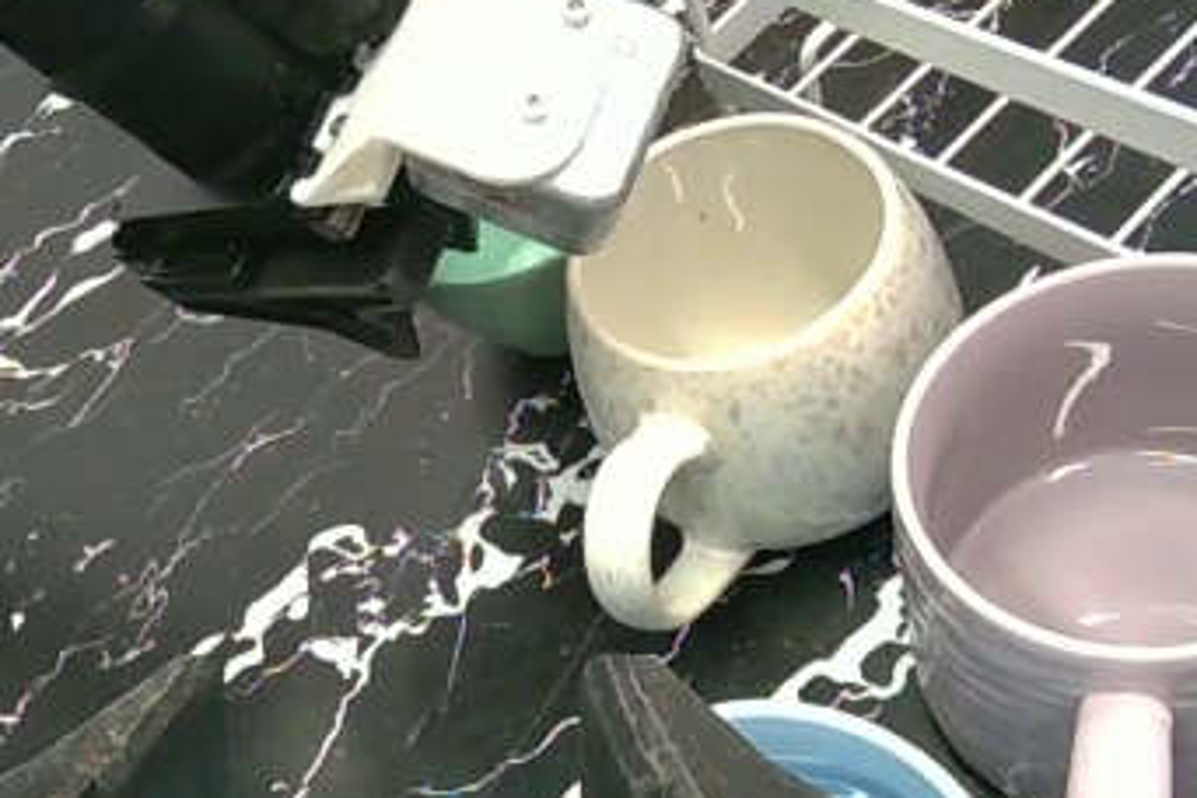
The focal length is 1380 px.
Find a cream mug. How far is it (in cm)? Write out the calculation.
Pixel: (768, 299)
Opposite edges: (752, 116), (781, 549)
Size in the image = √((781 - 752)² + (549 - 116)²) = 434 px
True size ≈ 10.6 cm
Distance = focal length · true size / size in the image = 1380 · 10.6 / 434 = 33.7 cm
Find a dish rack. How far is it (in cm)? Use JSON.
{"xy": [1111, 5], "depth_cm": 41.9}
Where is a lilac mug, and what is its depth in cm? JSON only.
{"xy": [1156, 467], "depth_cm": 32.9}
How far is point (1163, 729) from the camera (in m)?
0.239
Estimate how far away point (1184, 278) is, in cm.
27.0
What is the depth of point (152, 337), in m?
0.518
